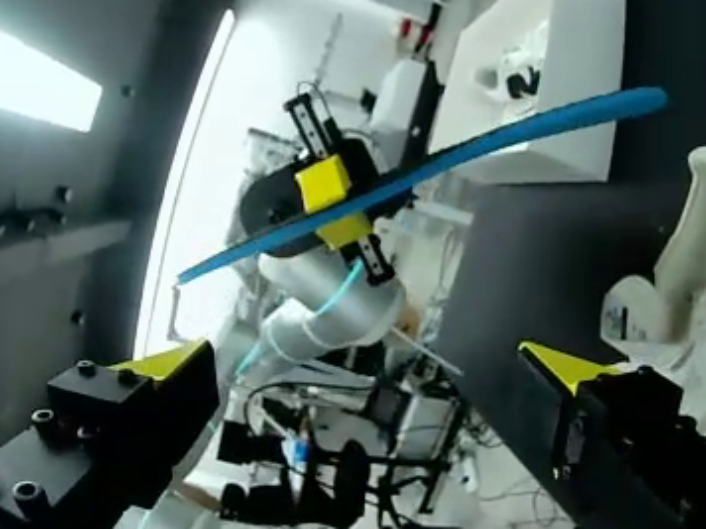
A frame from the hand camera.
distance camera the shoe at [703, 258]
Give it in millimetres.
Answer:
Its depth is about 275 millimetres.
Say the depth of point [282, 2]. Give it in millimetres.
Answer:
About 4223 millimetres.
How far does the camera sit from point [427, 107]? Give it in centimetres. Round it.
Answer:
The depth is 163 centimetres.
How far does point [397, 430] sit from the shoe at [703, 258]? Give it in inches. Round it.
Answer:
My estimate is 78 inches.
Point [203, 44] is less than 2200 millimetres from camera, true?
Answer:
no
